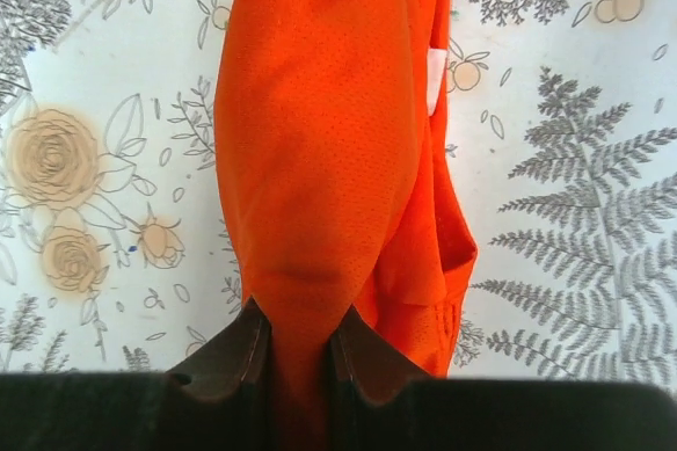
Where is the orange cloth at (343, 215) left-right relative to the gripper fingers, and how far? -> right 1.0 centimetres
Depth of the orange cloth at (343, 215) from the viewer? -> 10.4 centimetres
